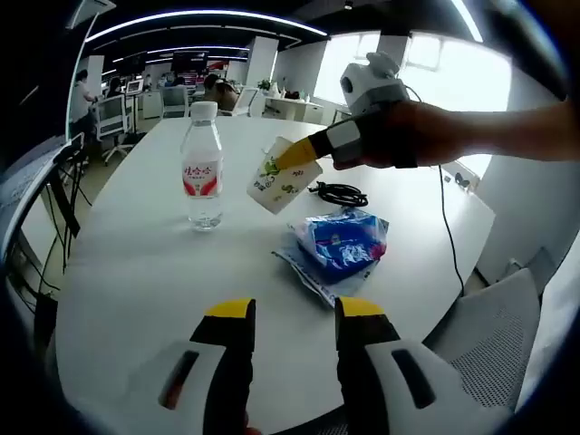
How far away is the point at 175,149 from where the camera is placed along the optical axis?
45.9 centimetres

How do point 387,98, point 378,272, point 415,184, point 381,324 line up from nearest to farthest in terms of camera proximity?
point 381,324 < point 387,98 < point 378,272 < point 415,184

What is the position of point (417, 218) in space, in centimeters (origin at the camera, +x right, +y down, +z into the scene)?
(32.6, 0.7, 44.1)

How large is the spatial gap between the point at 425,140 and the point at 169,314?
1.110 ft

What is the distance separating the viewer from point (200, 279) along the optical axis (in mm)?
196

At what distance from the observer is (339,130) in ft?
0.57

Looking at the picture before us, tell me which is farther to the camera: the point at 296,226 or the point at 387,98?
the point at 296,226

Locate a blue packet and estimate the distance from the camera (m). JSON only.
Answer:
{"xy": [336, 245], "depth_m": 0.259}

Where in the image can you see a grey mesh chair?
(490, 326)

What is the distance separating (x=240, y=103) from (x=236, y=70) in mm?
4154

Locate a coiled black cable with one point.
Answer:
(340, 192)

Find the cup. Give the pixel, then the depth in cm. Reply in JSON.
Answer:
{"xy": [279, 176], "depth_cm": 21.7}

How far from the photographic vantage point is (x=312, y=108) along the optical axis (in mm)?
3183

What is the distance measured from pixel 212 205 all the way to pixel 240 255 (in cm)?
7.6

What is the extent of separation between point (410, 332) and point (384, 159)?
228 mm

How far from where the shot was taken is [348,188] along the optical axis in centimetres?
43.0

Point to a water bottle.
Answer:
(203,163)

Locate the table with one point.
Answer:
[135, 273]

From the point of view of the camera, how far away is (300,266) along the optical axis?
0.729 ft

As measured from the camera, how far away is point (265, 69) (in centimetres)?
451.6

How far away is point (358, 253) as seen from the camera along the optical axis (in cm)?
26.3

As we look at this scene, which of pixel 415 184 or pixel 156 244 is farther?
pixel 415 184

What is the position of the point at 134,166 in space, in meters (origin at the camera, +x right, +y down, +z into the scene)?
(-0.420, -0.130, 0.353)
